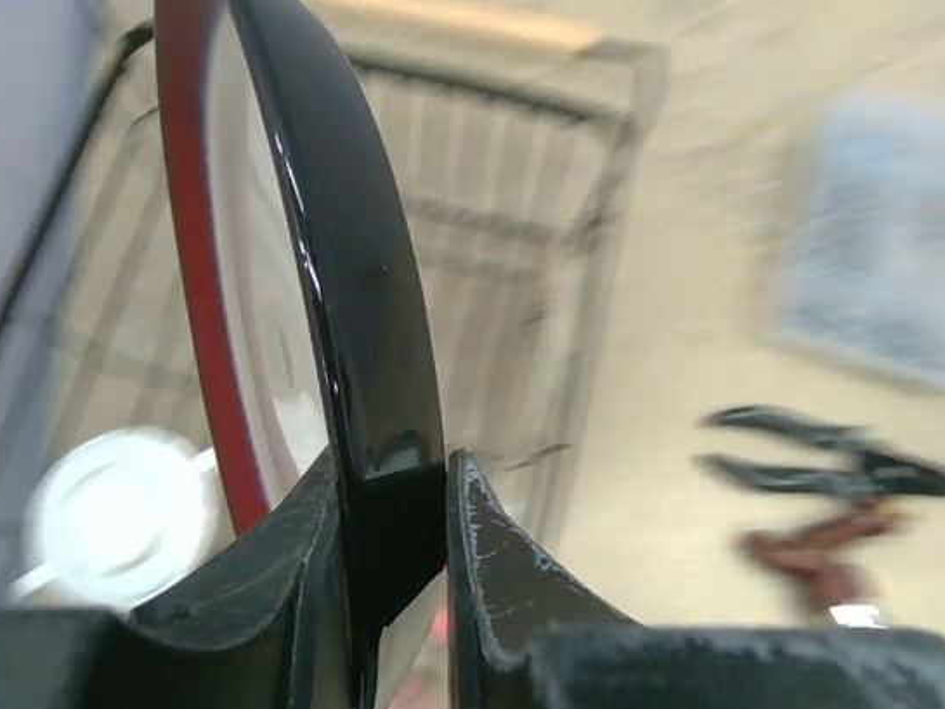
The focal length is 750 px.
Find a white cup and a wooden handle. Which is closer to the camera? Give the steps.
White cup: at (125, 507), depth ~ 44.4 cm
Wooden handle: at (534, 30), depth ~ 62.1 cm
Comparison: 44.4 < 62.1
Answer: white cup
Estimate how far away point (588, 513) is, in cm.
51.1
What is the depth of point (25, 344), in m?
0.55
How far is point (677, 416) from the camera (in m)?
0.53
